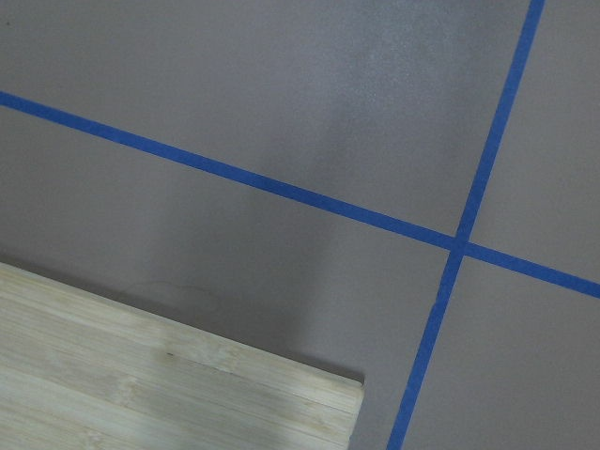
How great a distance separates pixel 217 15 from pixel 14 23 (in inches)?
6.25

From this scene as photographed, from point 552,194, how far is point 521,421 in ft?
0.535

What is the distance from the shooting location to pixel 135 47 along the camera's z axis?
328mm

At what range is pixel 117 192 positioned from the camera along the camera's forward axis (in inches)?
12.84

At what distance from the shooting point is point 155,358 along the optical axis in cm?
30.4

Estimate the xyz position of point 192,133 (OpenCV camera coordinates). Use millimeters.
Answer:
(-80, -68, 325)

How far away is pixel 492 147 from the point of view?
1.029 feet

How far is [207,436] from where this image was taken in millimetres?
300

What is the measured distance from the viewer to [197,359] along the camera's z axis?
0.302 m

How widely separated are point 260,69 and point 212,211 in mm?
112

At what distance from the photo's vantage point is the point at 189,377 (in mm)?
302

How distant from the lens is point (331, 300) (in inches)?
12.45

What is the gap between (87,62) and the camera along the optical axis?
33.0cm

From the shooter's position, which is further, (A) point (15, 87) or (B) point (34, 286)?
(A) point (15, 87)

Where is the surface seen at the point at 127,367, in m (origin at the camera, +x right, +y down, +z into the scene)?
(-0.121, 0.100, 0.304)

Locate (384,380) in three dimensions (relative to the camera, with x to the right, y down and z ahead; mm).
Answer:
(61, 112, 313)

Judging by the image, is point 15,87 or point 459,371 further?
point 15,87

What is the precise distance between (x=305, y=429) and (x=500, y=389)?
0.463ft

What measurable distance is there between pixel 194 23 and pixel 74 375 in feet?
0.885

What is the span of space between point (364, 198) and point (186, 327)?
0.517ft
